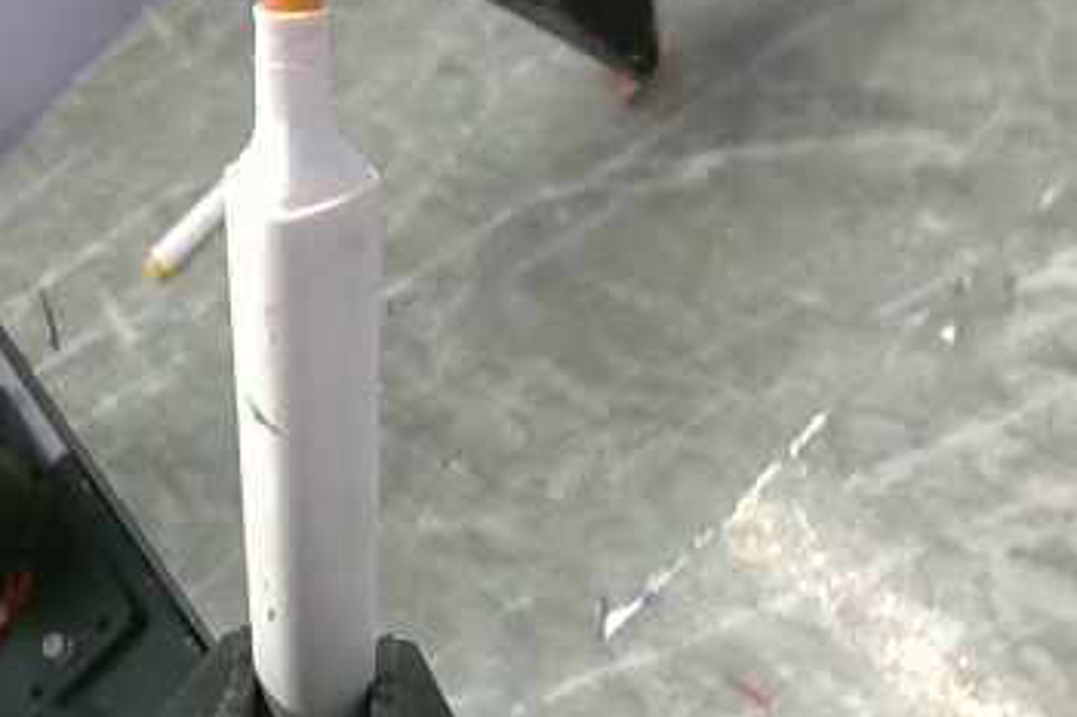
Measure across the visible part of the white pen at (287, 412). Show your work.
Real size ~ 1.2 cm
Edges: (238, 416), (377, 407)
Size in the image = sqrt((377 - 238)**2 + (416 - 407)**2) = 139 px
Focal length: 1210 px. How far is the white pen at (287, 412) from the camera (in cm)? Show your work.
Depth = focal length * real size / size in the image = 1210 * 1.2 / 139 = 10.4 cm
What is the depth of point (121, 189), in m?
0.64
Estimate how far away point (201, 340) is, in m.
0.56
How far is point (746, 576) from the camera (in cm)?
38.2
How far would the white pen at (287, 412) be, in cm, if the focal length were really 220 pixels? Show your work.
Depth = focal length * real size / size in the image = 220 * 1.2 / 139 = 1.9 cm
